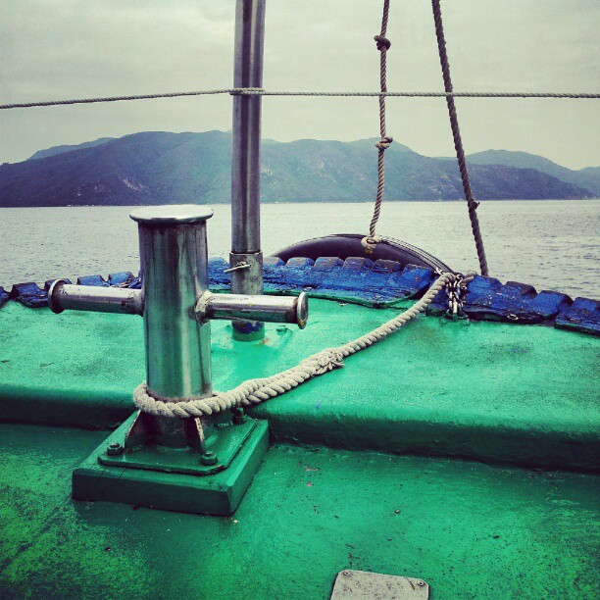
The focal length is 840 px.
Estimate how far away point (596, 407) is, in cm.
165.3
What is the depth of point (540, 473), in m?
1.59
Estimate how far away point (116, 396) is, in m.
1.73
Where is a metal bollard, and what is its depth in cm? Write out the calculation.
Pixel: (176, 315)
Edges: (171, 207), (182, 446)
Apparent size = sqrt((182 - 171)**2 + (446 - 207)**2) = 239 px
Real size ~ 41.7 cm
Depth = focal length * real size / apparent size = 840 * 41.7 / 239 = 146.6 cm
